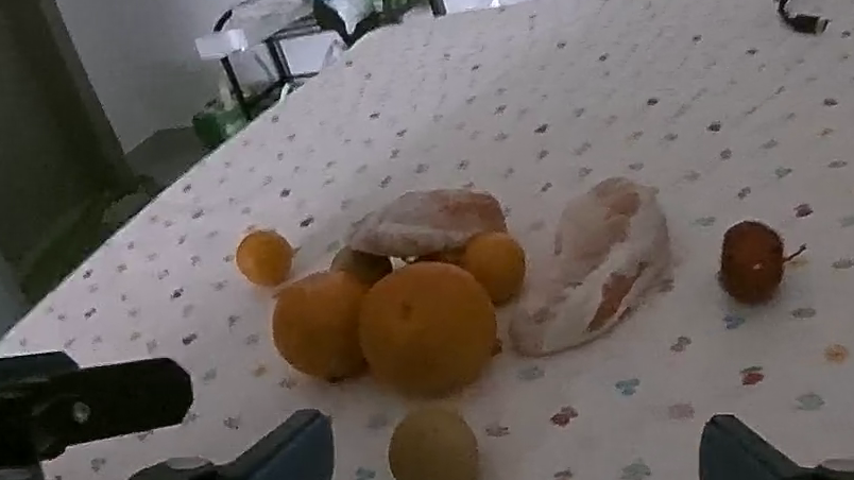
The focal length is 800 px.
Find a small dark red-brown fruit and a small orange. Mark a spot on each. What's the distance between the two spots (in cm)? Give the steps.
Small dark red-brown fruit: at (753, 255), depth ≈ 23.8 cm
Small orange: at (317, 318), depth ≈ 25.8 cm
Offset across the image ≈ 14.1 cm
Depth offset = 25.8 - 23.8 = 2.0 cm
Distance = sqrt(offset across the image^2 + depth offset^2) = sqrt(14.1^2 + 2.0^2) = 14.2 cm
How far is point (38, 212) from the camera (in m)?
2.34
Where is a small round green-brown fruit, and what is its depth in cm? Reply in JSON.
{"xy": [434, 446], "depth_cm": 20.7}
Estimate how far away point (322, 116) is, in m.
0.50
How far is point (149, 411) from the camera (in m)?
0.17
